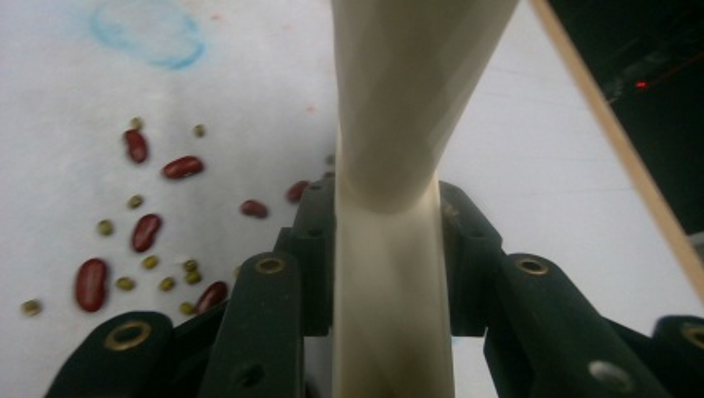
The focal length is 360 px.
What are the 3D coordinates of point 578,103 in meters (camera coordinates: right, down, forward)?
(0.227, -0.095, 0.358)

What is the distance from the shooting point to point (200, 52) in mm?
183

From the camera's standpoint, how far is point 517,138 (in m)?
0.279

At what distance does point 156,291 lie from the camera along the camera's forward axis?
0.424ft

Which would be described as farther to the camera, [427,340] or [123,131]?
[123,131]

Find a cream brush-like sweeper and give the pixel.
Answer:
[397, 150]

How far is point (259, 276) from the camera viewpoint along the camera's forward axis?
69mm

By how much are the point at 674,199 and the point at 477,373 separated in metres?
1.678

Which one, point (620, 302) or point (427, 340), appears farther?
point (620, 302)

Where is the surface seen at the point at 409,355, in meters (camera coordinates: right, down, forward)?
(0.012, 0.032, 0.073)

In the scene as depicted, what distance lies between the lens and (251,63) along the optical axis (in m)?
0.195

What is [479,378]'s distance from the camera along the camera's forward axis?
17.2 cm

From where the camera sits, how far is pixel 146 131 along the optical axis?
0.153 m

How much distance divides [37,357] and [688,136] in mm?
1889

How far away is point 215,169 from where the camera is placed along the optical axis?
0.521ft

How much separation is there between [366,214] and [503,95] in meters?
0.259

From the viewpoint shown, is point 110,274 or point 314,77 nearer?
point 110,274

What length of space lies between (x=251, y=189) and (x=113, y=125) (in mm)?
61
